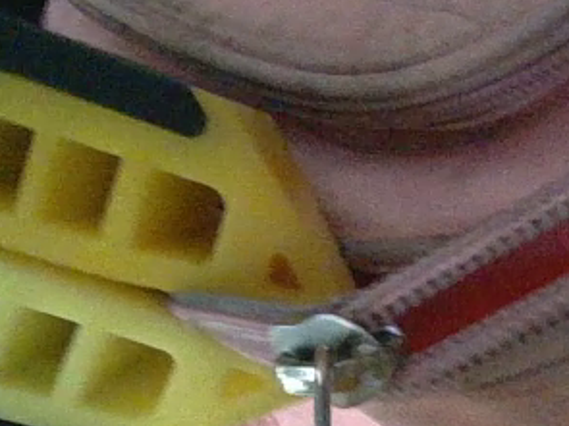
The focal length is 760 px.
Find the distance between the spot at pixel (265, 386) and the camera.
10.0 cm
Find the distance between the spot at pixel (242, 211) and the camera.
9.5 cm
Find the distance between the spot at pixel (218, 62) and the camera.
14.2 cm
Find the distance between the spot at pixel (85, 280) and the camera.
9.4 cm
